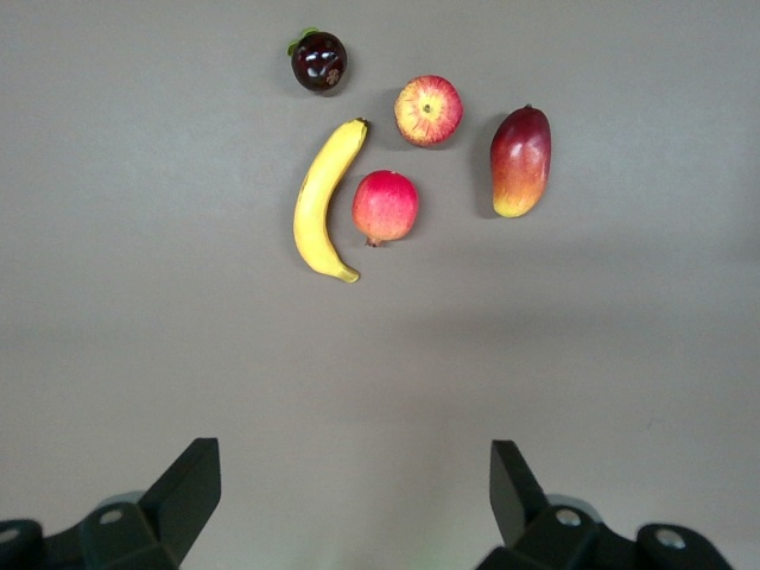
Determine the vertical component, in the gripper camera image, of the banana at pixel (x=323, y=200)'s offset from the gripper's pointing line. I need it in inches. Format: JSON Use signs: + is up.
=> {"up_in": 5.2}
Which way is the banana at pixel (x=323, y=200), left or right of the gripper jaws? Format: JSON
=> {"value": "left"}
